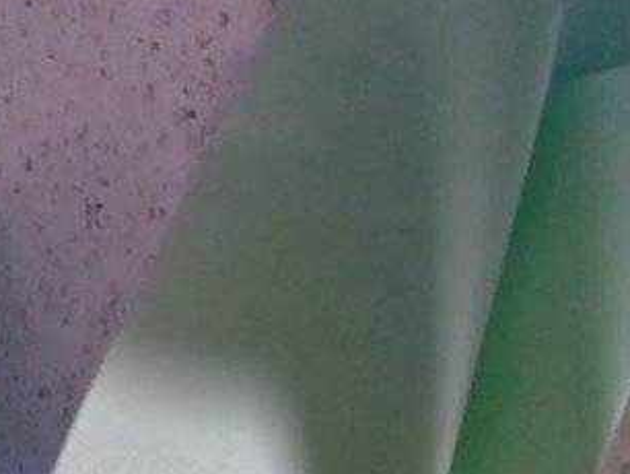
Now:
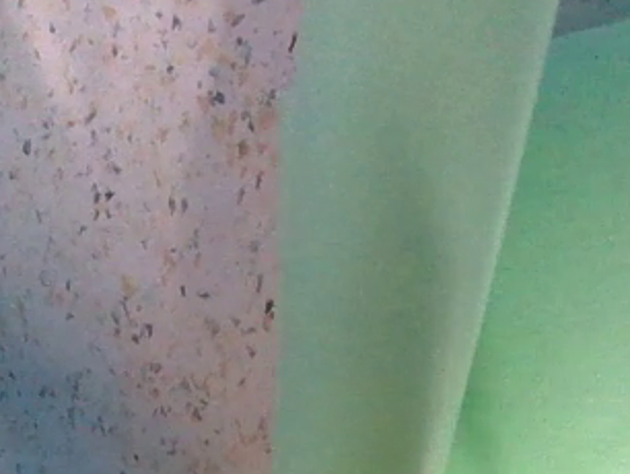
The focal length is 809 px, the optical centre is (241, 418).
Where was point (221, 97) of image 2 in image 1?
[193, 113]
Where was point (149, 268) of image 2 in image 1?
[133, 273]
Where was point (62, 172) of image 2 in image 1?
[59, 186]
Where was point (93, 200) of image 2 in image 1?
[85, 212]
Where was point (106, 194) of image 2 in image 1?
[96, 206]
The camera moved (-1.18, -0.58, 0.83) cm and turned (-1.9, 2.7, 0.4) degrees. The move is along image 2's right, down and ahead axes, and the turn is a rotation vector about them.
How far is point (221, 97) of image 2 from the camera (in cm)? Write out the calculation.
Same point in image 1: (193, 113)
Lens distortion: small
With the camera's turn undone = (193, 113) rotated by (1.9, -2.7, -0.4) degrees = (151, 81)
Shift in x = 151 - 221 = -70 px
Pixels from centre = 151 - 241 = -90 px
Depth = (focal length * move right - pixels from centre * move ahead) / shift = (809 * (-1.18) - (-90) * 0.83) / (-70) = (-954.62 - (-74.7)) / (-70) = -879.92 / (-70) = 12.6 cm
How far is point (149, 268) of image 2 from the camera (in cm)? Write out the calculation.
Same point in image 1: (133, 273)
Lens distortion: small
With the camera's turn undone = (133, 273) rotated by (1.9, -2.7, -0.4) degrees = (92, 245)
Shift in x = 92 - 149 = -57 px
Pixels from centre = 92 - 241 = -149 px
Depth = (focal length * move right - pixels from centre * move ahead) / shift = (809 * (-1.18) - (-149) * 0.83) / (-57) = (-954.62 - (-123.67)) / (-57) = -830.95 / (-57) = 14.6 cm
